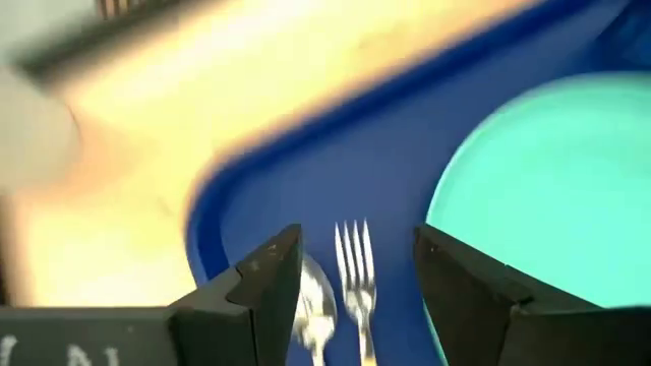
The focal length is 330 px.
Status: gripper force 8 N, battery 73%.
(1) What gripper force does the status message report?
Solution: 8 N
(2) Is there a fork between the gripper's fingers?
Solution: Yes, a fork is in view between the two fingers.
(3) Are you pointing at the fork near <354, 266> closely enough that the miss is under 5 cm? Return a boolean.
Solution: False
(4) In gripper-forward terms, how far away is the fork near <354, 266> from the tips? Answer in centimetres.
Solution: 11.2
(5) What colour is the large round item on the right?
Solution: It is a light turquoise green.
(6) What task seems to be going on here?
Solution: The gripper seems to be reaching to pick up cutlery from a tray.
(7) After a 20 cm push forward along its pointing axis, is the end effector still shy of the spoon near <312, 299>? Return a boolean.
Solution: False
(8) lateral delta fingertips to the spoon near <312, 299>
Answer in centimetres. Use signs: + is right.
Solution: -2.1
